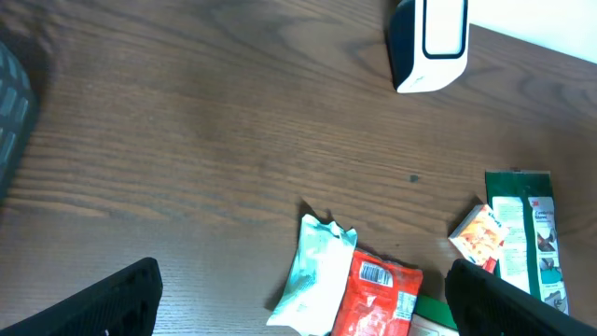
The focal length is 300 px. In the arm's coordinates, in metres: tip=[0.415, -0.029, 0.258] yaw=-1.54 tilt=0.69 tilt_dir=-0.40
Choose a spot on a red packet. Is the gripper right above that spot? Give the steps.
Red packet: pixel (384, 284)
Going straight down, the gripper lands at: (222, 233)
Error right in the image ≈ 0.189 m
Error up in the image ≈ -0.061 m
Image right, in the arm's axes = (cos(yaw), sin(yaw)) = (cos(-1.54), sin(-1.54)) = (0.031, -1.000)
Image up, in the arm's axes = (-sin(yaw), cos(yaw)) = (1.000, 0.031)
Move = error right × image right + error up × image up = 0.189 × (0.031, -1.000) + (-0.061) × (1.000, 0.031) = (-0.055, -0.191) m
New position = tip + move = (0.415, -0.029) + (-0.055, -0.191) = (0.360, -0.220) m
Length of the move = √((-0.055)² + (-0.191)²) = 0.199 m
Lined up (within 0.02 m)? 0.199 ≥ 0.02, so no
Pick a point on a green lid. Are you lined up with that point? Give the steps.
Green lid: pixel (432, 309)
Going straight down, the gripper lands at: (222, 233)
Error right in the image ≈ 0.258 m
Error up in the image ≈ -0.096 m
Image right, in the arm's axes = (cos(yaw), sin(yaw)) = (cos(-1.54), sin(-1.54)) = (0.031, -1.000)
Image up, in the arm's axes = (-sin(yaw), cos(yaw)) = (1.000, 0.031)
Move = error right × image right + error up × image up = 0.258 × (0.031, -1.000) + (-0.096) × (1.000, 0.031) = (-0.088, -0.261) m
New position = tip + move = (0.415, -0.029) + (-0.088, -0.261) = (0.327, -0.290) m
Length of the move = √((-0.088)² + (-0.261)²) = 0.275 m
Lined up (within 0.02 m)? 0.275 ≥ 0.02, so no
